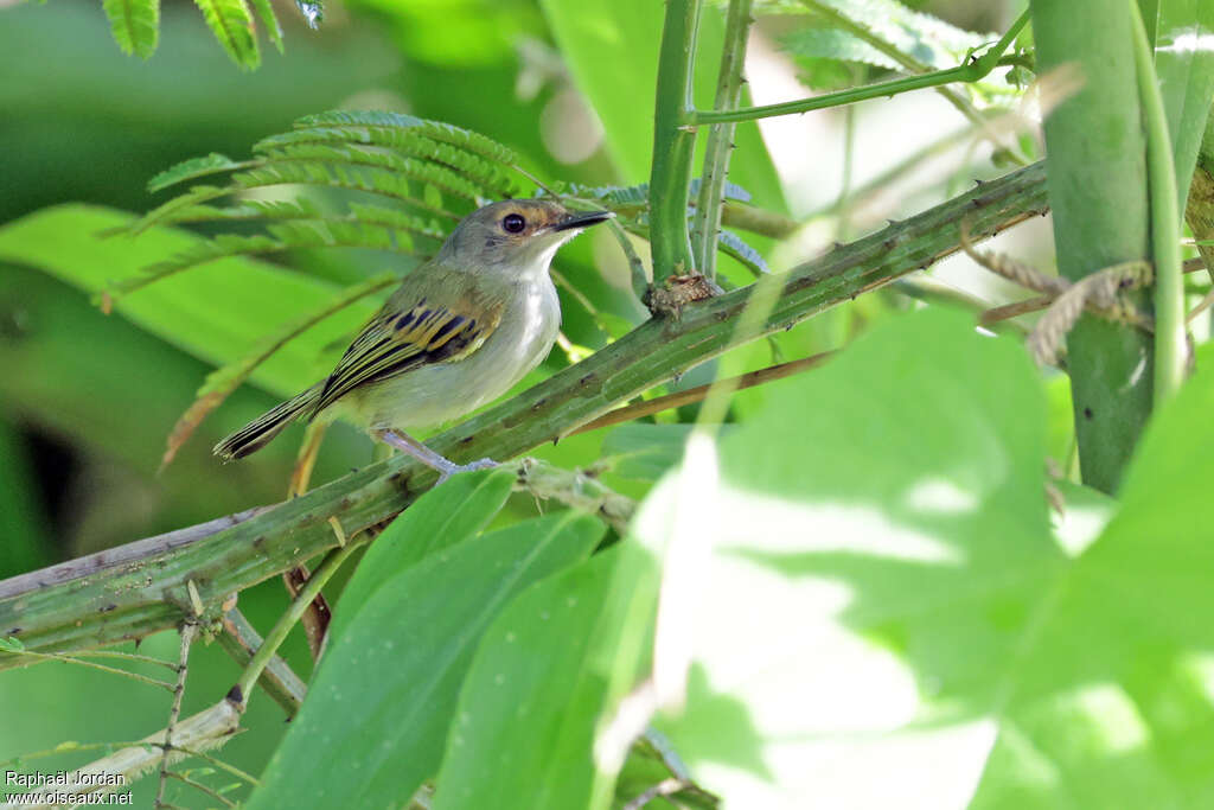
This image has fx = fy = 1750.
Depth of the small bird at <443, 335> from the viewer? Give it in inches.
14.8 in
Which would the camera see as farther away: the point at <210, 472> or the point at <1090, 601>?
The point at <210, 472>
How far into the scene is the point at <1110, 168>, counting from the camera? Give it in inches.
6.6 in
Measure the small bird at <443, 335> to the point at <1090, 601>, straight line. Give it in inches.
9.4 in
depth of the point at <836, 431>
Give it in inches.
6.0 in
